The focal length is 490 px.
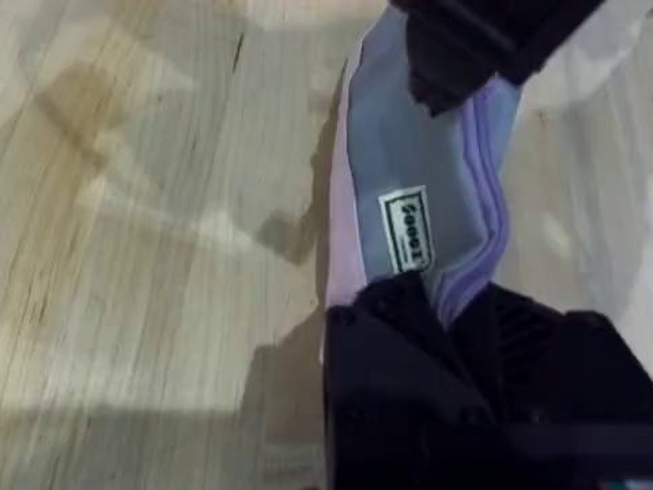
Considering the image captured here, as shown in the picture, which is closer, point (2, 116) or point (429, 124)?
point (429, 124)

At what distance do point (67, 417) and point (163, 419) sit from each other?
37 mm

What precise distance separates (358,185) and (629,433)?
15.1 centimetres

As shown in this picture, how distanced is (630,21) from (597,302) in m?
0.28

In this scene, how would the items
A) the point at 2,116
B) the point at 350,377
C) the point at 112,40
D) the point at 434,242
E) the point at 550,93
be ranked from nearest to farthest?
1. the point at 350,377
2. the point at 434,242
3. the point at 2,116
4. the point at 112,40
5. the point at 550,93

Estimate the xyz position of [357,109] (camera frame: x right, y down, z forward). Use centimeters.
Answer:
(1.4, -6.3, 23.3)

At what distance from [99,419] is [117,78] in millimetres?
169

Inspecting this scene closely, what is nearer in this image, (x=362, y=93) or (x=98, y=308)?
(x=98, y=308)

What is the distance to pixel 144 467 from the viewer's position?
0.637ft

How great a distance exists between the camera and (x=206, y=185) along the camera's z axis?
0.25 m

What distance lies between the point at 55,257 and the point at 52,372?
0.161ft

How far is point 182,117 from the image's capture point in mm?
259

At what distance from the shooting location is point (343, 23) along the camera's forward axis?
1.059 ft

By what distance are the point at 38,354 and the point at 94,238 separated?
2.13 inches

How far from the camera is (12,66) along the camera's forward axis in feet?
0.79

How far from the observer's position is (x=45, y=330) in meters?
0.20

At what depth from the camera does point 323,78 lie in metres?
0.30

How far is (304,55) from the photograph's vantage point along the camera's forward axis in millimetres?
302

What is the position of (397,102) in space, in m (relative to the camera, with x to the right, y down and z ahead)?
(0.032, -0.063, 0.221)

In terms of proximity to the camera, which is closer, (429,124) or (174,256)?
(429,124)

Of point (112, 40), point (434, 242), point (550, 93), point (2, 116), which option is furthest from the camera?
point (550, 93)

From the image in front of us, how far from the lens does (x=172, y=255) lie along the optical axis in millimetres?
230

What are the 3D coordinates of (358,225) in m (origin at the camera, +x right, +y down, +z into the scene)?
(0.014, -0.009, 0.219)
